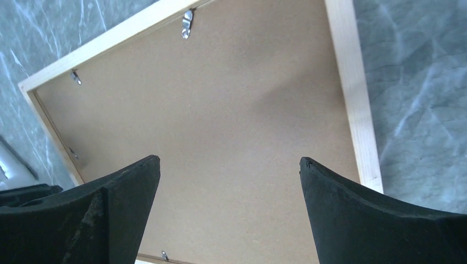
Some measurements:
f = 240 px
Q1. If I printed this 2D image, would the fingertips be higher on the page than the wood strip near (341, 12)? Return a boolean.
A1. False.

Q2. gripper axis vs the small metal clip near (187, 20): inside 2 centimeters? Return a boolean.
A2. False

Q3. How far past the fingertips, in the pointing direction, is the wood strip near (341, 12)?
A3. 8.5 centimeters.

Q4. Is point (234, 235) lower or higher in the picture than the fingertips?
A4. Lower.

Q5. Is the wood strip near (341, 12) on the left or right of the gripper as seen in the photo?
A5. Right.

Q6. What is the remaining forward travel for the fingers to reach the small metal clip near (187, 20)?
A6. 13.2 centimeters.

